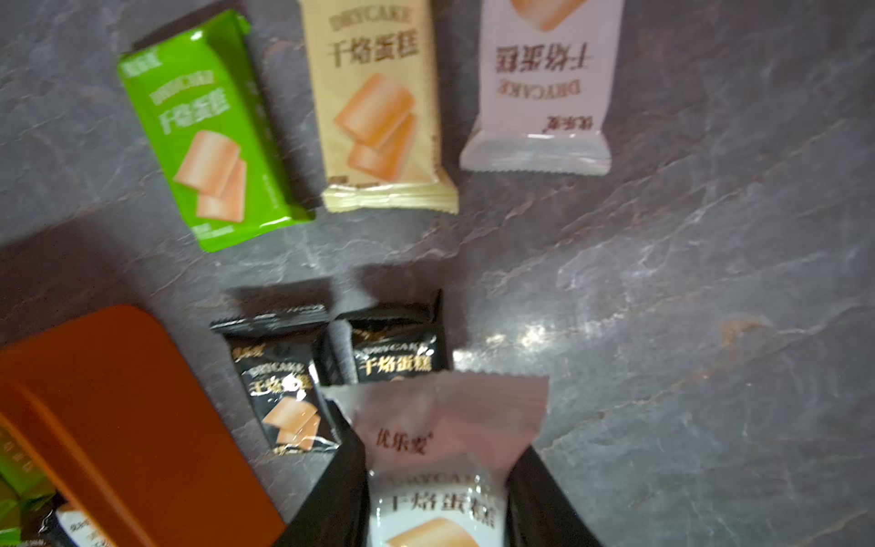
Moving the green packet at (187, 78) only sideways to close the gap with the white packet at (548, 42), does it go right or left?
Answer:
right
Reading the photo row by row from the bottom, which of the white packet at (548, 42) or the black packet at (278, 344) would you reach first?
Answer:
the black packet
From the camera's viewpoint, on which side of the white packet at (548, 42) is the green packet at (187, 78) located: left or right?
Answer:
left
Scanning the photo from top to bottom, which of the black packet at (278, 344) or the white packet at (548, 42) would you reach first?
Answer:
the white packet
